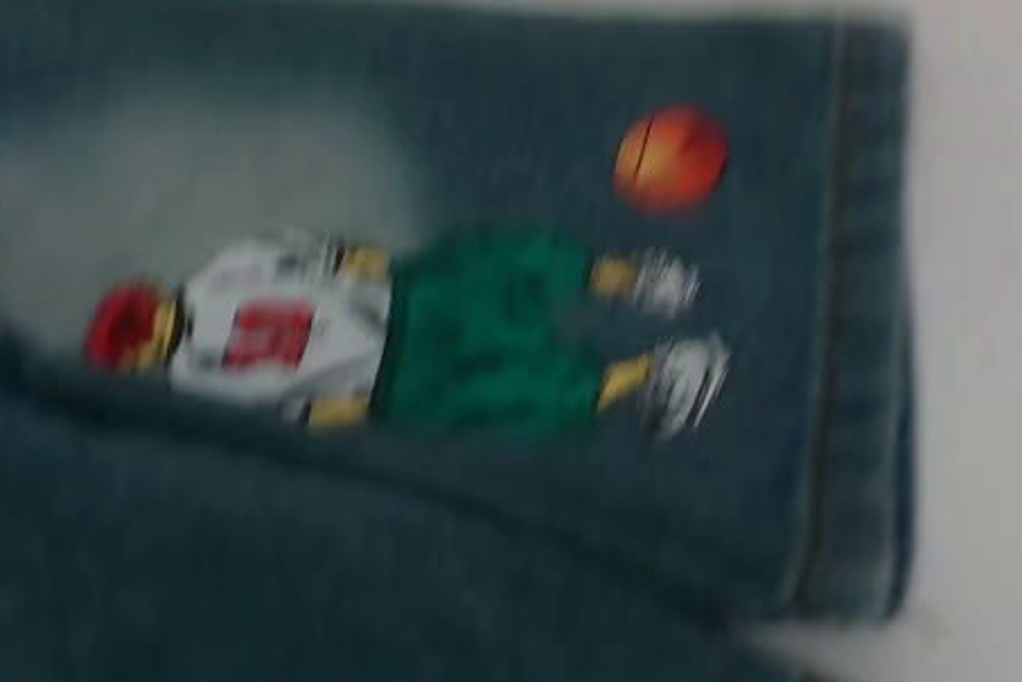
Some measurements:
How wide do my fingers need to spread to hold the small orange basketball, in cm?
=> About 2.6 cm
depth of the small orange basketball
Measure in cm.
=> About 33.7 cm
